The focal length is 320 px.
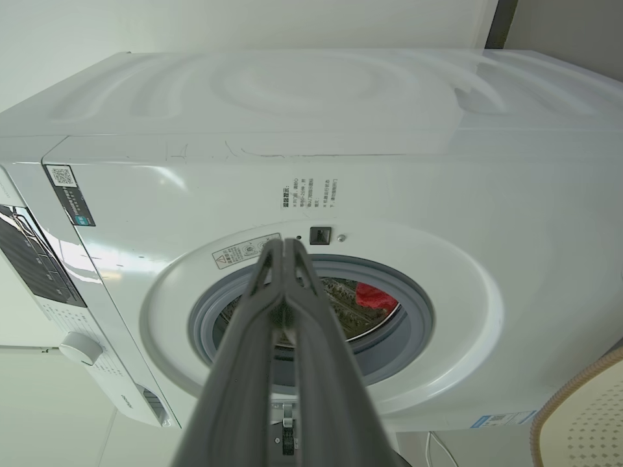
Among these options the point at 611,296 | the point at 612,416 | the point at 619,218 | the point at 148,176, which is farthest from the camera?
the point at 612,416

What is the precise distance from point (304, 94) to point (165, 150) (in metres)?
0.208

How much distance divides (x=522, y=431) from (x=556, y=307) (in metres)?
0.485

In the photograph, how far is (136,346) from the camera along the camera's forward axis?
0.432 m

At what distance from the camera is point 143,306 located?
0.379m

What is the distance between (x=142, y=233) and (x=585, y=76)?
0.712 metres

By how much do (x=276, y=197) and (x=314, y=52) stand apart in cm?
48.9

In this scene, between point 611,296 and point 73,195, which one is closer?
point 73,195

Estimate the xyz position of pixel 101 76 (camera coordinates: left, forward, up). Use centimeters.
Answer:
(32.5, 45.8, 24.4)

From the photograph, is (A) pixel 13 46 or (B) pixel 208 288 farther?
(A) pixel 13 46

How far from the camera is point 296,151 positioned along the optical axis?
271mm

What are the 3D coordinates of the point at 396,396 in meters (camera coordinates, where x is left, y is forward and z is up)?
(-0.156, 0.603, -0.300)

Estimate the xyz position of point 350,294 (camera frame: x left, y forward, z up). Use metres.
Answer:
(-0.080, 0.678, -0.125)

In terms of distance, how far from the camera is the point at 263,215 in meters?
0.299

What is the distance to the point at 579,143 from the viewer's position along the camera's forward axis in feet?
0.996

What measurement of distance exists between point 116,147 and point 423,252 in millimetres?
331

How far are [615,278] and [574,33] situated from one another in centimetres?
48.2

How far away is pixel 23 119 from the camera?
32.0 centimetres

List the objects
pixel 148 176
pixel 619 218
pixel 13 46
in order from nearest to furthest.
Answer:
pixel 148 176, pixel 619 218, pixel 13 46

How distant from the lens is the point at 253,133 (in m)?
0.299

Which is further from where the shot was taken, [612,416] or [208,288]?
[612,416]

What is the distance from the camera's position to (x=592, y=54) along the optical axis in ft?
1.868

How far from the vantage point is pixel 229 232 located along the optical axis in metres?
0.309
